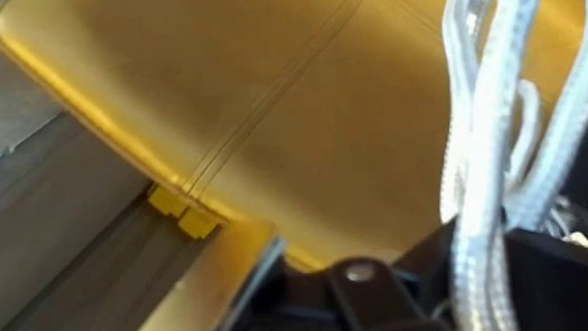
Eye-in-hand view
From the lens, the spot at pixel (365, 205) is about 51.6 cm away.
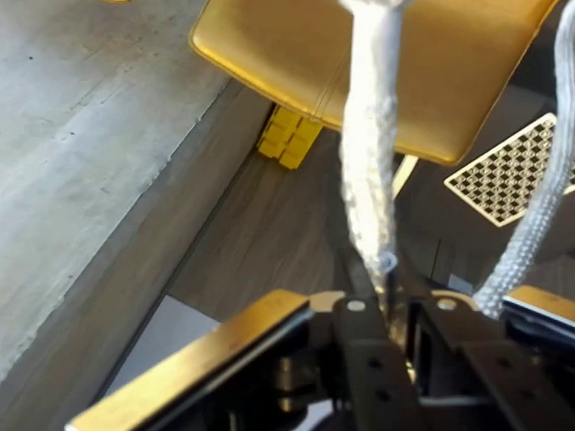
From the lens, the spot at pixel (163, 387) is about 9.5 cm away.
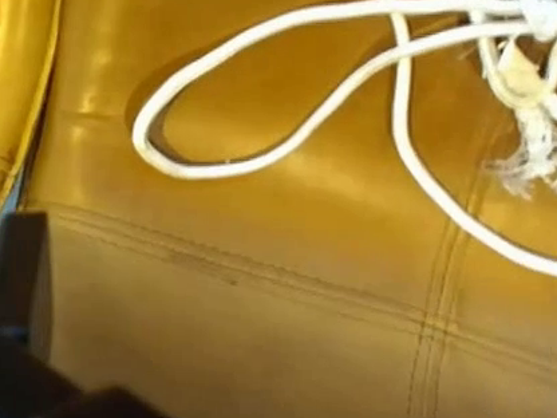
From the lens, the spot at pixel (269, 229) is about 48.3 cm away.
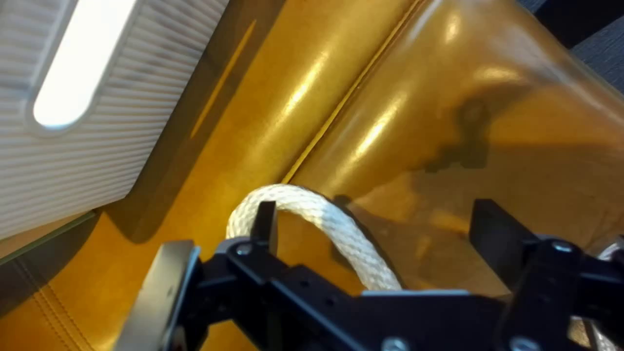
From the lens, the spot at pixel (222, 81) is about 26.9 cm away.
